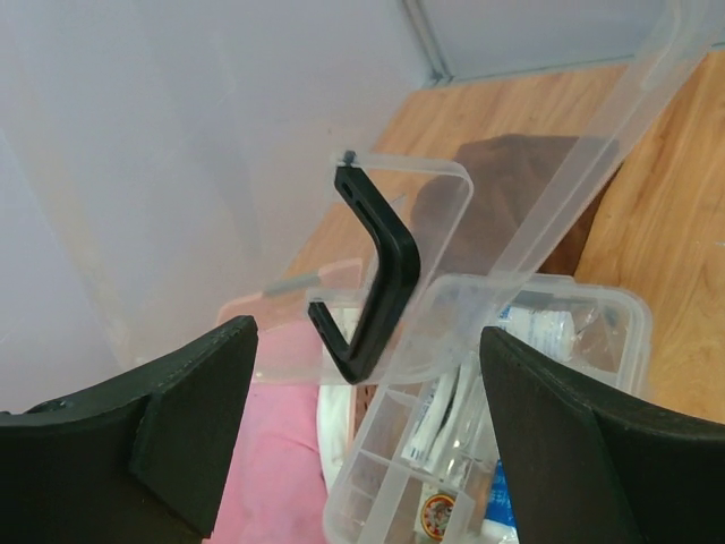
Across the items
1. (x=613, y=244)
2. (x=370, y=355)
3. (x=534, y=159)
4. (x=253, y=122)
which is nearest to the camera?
(x=370, y=355)

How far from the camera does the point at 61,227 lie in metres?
0.475

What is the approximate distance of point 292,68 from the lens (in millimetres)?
651

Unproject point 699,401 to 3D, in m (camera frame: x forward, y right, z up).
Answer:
(0.329, 0.249, -0.095)

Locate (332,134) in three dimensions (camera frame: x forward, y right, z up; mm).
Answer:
(725, -61, 232)

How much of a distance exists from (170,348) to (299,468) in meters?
0.303

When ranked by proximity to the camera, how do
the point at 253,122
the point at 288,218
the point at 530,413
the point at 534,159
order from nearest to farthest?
the point at 530,413 → the point at 534,159 → the point at 253,122 → the point at 288,218

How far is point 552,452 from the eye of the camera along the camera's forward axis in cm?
8.9

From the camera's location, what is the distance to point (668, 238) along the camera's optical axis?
1.368ft

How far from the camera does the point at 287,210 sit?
68.4 cm

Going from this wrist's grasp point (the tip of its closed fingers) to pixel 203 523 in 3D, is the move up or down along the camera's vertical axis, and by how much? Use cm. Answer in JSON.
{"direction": "down", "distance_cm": 4.0}

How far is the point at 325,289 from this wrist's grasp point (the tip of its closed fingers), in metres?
0.374

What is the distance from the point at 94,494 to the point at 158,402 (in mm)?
19

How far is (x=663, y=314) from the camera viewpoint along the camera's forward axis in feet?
1.242

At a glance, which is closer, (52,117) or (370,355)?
(370,355)

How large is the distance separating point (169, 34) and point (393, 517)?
563 mm

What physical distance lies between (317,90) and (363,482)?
0.587 metres

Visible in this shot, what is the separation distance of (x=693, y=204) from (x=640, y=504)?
18.41 inches

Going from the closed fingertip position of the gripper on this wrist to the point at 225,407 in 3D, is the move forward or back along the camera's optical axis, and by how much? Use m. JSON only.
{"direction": "back", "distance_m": 0.031}

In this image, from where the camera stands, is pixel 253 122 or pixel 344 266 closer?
pixel 344 266

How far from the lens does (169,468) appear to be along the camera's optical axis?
0.281ft

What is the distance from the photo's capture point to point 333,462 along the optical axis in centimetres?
36.2

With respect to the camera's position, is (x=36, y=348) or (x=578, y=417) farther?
(x=36, y=348)

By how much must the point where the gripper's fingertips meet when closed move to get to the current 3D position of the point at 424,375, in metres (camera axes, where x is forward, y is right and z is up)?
(0.162, 0.039, -0.052)

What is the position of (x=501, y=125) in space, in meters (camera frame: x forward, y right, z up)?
(0.644, 0.193, 0.220)

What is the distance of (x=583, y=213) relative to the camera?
0.479 m

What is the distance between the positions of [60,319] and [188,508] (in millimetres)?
496
